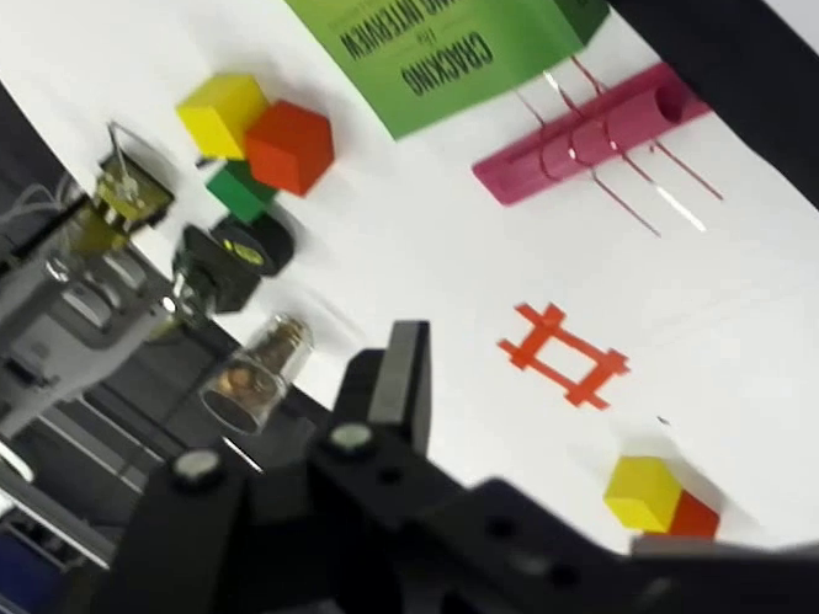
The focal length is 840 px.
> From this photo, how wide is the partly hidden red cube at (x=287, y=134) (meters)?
0.071
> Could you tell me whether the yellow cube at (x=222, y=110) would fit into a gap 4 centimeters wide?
No
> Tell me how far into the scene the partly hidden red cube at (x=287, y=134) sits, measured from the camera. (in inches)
27.3
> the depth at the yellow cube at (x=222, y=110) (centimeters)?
68.6
